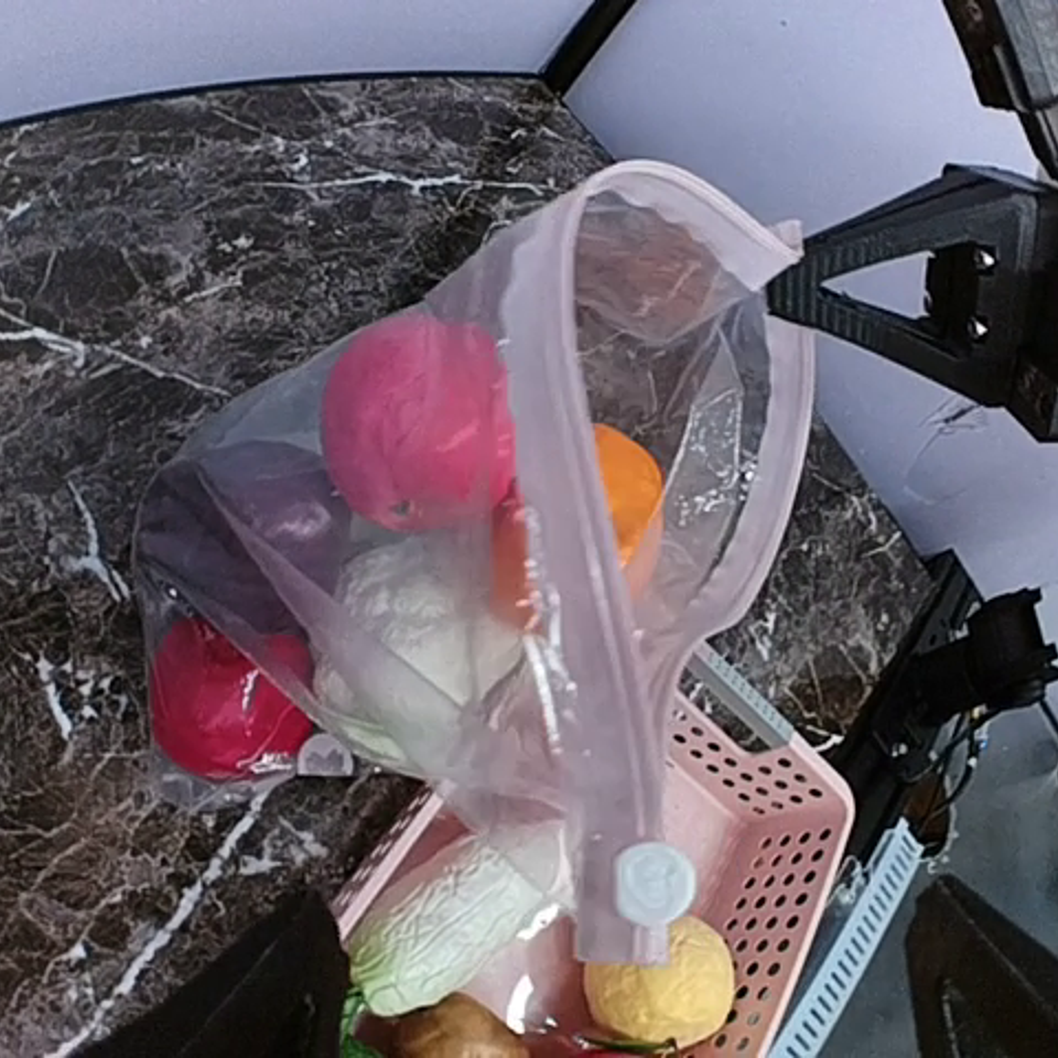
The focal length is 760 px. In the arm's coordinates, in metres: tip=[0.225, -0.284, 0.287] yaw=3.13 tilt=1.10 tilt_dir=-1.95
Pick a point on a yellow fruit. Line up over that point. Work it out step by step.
Yellow fruit: at (682, 1001)
Spot straight below the gripper: (272, 925)
Gap right in the picture: about 0.174 m
Gap up in the picture: about -0.025 m
Picture right, in the arm's axes = (cos(yaw), sin(yaw)) = (cos(3.13), sin(3.13)) = (-1.000, 0.012)
Picture up, in the arm's axes = (-sin(yaw), cos(yaw)) = (-0.012, -1.000)
Move = gap right * picture right + gap up * picture up = 0.174 * (-1.000, 0.012) + (-0.025) * (-0.012, -1.000) = (-0.174, 0.027) m
New position = tip + move = (0.225, -0.284) + (-0.174, 0.027) = (0.051, -0.257) m
Length of the move = sqrt((-0.174)^2 + 0.027^2) = 0.176 m
Already lined up (within 0.02 m)? 0.176 >= 0.02, so no
